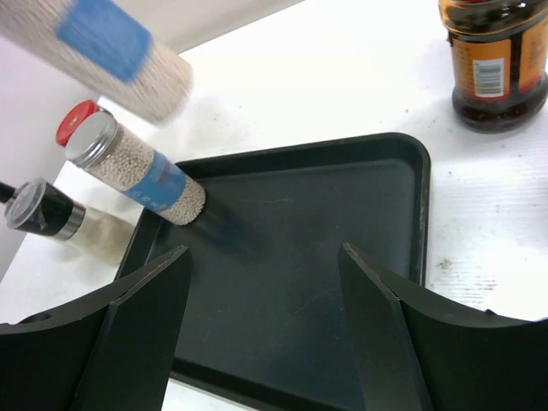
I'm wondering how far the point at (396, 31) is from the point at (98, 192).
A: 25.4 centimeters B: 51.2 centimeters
B: 51.2 centimeters
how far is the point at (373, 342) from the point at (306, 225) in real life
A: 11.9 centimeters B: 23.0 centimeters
B: 23.0 centimeters
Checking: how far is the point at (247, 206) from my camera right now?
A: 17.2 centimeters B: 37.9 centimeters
B: 37.9 centimeters
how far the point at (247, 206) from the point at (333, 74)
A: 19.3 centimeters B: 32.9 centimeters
A: 19.3 centimeters
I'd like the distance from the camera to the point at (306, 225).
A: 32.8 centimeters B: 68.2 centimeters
A: 32.8 centimeters
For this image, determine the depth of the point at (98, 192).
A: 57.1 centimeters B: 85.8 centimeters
A: 57.1 centimeters
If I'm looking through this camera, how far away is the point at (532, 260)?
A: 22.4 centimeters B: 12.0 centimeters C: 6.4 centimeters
A: 22.4 centimeters
